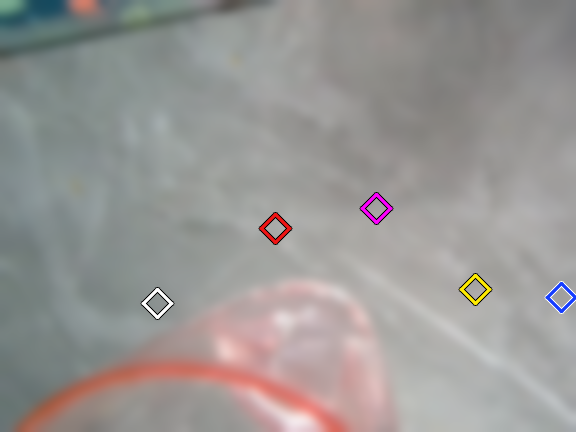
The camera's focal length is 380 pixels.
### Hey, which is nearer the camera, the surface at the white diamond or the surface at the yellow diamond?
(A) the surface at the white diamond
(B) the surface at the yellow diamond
(B)

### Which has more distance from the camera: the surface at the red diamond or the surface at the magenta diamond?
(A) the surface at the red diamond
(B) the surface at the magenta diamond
(A)

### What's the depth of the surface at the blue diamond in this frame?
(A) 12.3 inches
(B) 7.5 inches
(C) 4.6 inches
(B)

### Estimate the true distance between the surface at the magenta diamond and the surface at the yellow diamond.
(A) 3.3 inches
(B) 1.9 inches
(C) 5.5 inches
(A)

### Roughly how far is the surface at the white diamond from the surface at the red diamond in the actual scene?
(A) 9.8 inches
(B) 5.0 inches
(B)

